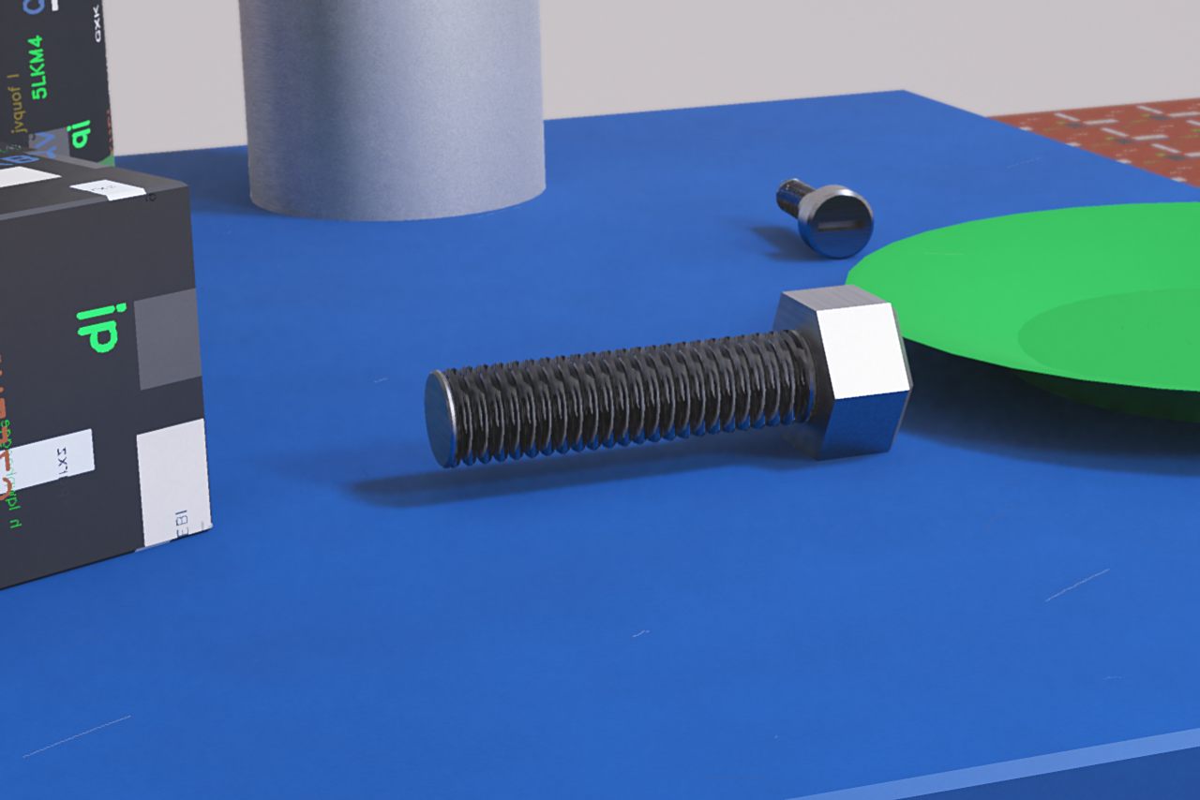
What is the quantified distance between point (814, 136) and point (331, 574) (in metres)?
0.441

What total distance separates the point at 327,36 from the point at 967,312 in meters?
0.234

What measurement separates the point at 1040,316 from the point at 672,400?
0.141 metres

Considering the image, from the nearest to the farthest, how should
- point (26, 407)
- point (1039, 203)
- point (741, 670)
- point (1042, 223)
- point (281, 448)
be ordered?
point (741, 670) < point (26, 407) < point (281, 448) < point (1042, 223) < point (1039, 203)

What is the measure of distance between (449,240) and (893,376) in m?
0.242

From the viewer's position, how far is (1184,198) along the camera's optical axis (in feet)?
2.527

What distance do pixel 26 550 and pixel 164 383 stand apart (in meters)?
0.040

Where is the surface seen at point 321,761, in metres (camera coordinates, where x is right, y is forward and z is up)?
(-0.042, 0.394, -0.054)

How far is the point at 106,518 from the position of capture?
0.482 metres

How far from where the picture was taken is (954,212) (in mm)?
759

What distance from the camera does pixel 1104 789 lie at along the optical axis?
0.393m

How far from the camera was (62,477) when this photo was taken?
1.554 ft

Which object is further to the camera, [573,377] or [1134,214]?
[1134,214]

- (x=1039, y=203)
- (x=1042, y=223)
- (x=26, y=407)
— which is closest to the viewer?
(x=26, y=407)

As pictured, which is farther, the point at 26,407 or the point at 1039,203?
the point at 1039,203

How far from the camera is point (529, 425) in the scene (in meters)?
0.510

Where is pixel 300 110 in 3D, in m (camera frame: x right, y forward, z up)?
(-0.087, 0.765, 0.084)

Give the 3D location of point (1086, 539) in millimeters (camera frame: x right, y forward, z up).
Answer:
(89, 482, -25)

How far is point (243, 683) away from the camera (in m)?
0.425

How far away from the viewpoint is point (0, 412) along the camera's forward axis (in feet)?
1.517

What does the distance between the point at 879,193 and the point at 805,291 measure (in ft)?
0.836

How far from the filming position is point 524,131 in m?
0.784
